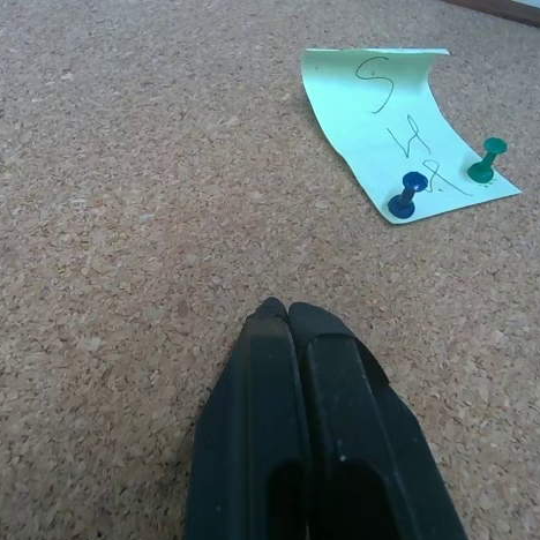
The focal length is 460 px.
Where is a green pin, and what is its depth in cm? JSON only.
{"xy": [486, 160], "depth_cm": 14.0}
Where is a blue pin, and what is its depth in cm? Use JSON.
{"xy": [411, 194], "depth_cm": 12.8}
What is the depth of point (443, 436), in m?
0.095
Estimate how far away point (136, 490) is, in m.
0.083
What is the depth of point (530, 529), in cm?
8.5
